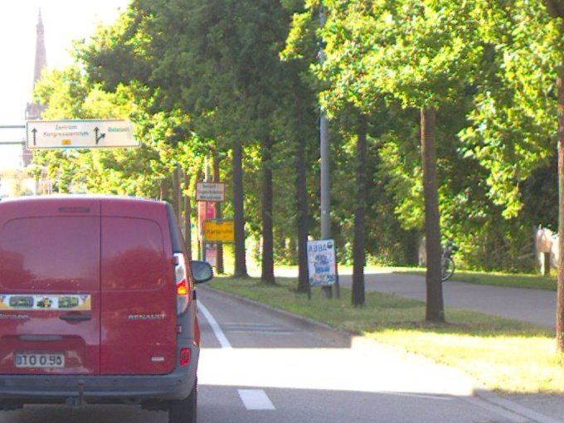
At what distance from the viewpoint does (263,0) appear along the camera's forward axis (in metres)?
57.9

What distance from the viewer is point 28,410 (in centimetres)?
2079

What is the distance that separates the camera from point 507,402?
25.0 metres

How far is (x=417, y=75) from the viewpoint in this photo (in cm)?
3799

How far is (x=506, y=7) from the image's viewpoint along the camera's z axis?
3145 cm
